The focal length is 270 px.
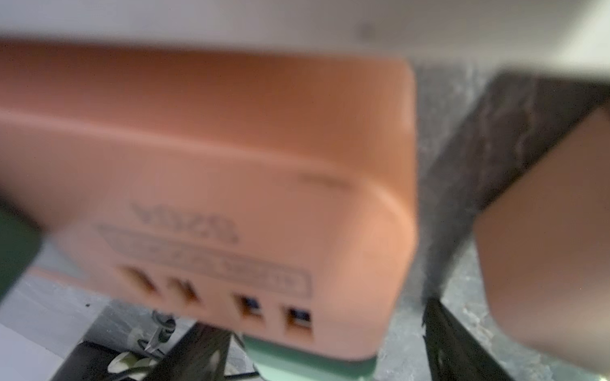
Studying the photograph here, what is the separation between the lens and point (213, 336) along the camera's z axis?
8.7 cm

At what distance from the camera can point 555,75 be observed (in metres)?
0.040

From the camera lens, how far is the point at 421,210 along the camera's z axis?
68 mm

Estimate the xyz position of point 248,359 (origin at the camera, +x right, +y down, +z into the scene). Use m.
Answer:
(-0.041, 0.117, 0.221)

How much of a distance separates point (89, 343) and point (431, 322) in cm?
41.5

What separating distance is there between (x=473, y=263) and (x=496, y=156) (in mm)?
37

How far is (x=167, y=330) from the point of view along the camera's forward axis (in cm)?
19.5

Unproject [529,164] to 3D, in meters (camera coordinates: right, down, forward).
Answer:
(0.046, -0.005, 0.052)

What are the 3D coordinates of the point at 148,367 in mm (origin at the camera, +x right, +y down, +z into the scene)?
(-151, 160, 297)

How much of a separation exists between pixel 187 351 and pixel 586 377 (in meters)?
0.146

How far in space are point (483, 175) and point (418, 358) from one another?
111 mm

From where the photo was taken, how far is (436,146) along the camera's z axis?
0.179 feet

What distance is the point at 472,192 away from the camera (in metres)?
0.060

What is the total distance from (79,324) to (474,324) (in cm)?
34.8

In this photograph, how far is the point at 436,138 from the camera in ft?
0.175

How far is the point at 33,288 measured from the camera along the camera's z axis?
0.241 meters

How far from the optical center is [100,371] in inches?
13.50

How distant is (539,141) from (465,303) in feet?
0.206
